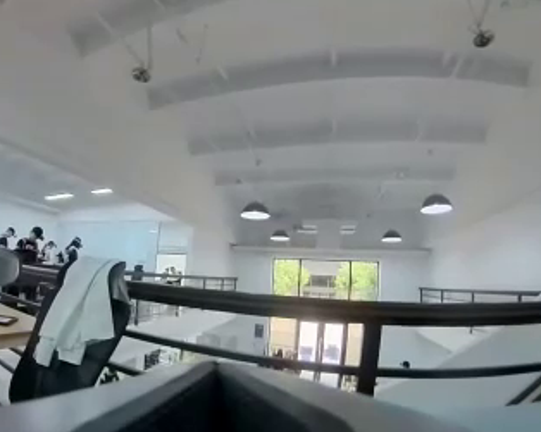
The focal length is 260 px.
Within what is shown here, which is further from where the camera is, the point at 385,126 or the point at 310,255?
the point at 310,255

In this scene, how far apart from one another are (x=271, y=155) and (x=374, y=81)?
242.9cm

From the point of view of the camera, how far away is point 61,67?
87.81 inches

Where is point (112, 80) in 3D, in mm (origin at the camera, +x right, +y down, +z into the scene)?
(-2111, -1966, 3026)

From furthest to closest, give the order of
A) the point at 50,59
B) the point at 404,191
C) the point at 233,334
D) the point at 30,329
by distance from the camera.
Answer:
the point at 233,334
the point at 404,191
the point at 50,59
the point at 30,329

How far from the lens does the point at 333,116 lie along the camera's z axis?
4.299 meters

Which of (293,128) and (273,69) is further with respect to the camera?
(293,128)

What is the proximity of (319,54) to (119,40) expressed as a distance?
7.931ft

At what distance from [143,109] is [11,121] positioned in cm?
223.5

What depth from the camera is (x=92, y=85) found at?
8.965 feet

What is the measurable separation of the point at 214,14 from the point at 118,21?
1067 mm

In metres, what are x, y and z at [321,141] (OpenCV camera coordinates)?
(0.940, -1.352, 4.752)

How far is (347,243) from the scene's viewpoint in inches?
260.49

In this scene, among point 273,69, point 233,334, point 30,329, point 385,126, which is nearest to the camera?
point 30,329

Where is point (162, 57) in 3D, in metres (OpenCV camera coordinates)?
(-1.340, -2.136, 2.998)

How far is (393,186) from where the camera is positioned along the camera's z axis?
231.32 inches

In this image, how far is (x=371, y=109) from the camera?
4118 millimetres

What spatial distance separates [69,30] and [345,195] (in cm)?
608.3

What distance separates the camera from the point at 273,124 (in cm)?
464.3

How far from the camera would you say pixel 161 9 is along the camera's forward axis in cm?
215.2

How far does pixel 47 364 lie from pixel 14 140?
96.40 inches

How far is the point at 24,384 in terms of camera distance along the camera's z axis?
57.2 centimetres

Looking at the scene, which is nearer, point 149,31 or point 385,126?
point 149,31
